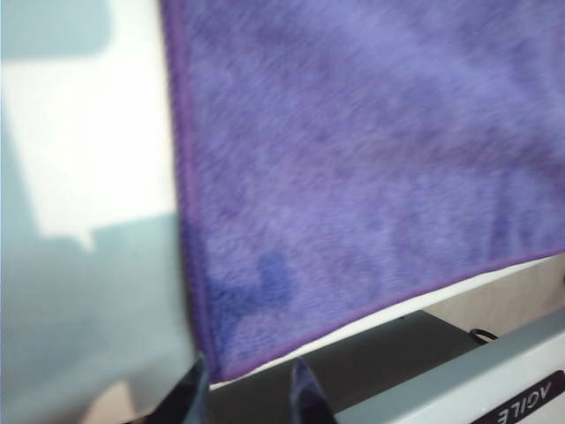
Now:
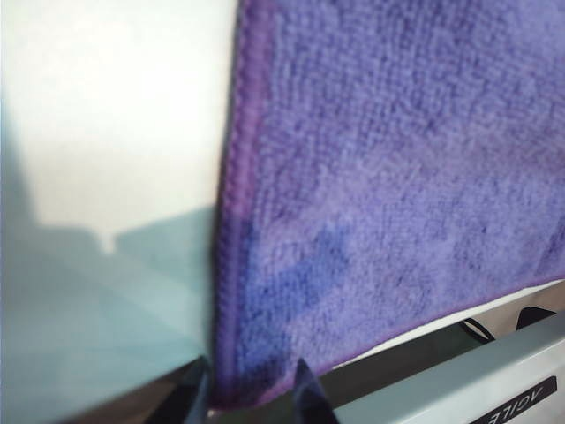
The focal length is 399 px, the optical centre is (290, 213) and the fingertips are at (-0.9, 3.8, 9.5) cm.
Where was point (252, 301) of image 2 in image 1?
[216, 283]
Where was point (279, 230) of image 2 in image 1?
[227, 225]
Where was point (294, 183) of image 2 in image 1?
[230, 187]
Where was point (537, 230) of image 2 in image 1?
[473, 218]
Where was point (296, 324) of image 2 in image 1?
[258, 303]
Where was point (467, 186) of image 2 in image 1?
[384, 183]
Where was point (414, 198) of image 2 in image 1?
[340, 195]
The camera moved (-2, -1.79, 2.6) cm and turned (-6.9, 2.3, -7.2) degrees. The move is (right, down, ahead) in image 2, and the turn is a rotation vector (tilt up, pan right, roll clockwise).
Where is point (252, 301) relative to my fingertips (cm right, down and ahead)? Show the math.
Match in image 1: (216, 283)
Lens distortion: small
Without the rotation = (216, 283) rotated by (6.9, -2.3, 7.2) degrees = (195, 224)
Shift in y = 224 - 301 = -77 px
Pixels from centre = 224 - 213 = 11 px
Depth = (focal length × move down - pixels from centre × move ahead) / shift = (399 × (-1.79) - 11 × 2.6) / (-77) = (-714.21 - 28.6) / (-77) = -742.81 / (-77) = 9.6 cm
Right of the camera = (x - centre x) × depth / focal length = (252 - 290) × 9.6 / 399 = -0.9 cm
Down from the camera = (y - centre y) × depth / focal length = (301 - 213) × 9.6 / 399 = 2.1 cm
From the fingertips = (right, down, depth) - fingertips = (-0.9, 2.1, 9.6) - (-0.9, 3.8, 9.5) = (0.0, -1.7, 0.1) cm
Would closing now pinch that exact spot? maybe
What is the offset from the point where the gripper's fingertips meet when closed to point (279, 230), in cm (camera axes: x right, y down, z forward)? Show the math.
Match in image 1: (227, 225)
Lens distortion: small
Without the rotation = (227, 225) rotated by (6.9, -2.3, 7.2) degrees = (212, 168)
Shift in x = 212 - 279 = -67 px
Pixels from centre = 212 - 290 = -78 px
Depth = (focal length × move right - pixels from centre × move ahead) / shift = (399 × (-2) - (-78) × 2.6) / (-67) = (-798 - (-202.8)) / (-67) = -595.2 / (-67) = 8.9 cm
Right of the camera = (x - centre x) × depth / focal length = (279 - 290) × 8.9 / 399 = -0.2 cm
Down from the camera = (y - centre y) × depth / focal length = (230 - 213) × 8.9 / 399 = 0.4 cm
From the fingertips = (right, down, depth) - fingertips = (-0.2, 0.4, 8.9) - (-0.9, 3.8, 9.5) = (0.7, -3.4, -0.6) cm
Would closing now pinch that exact spot? no
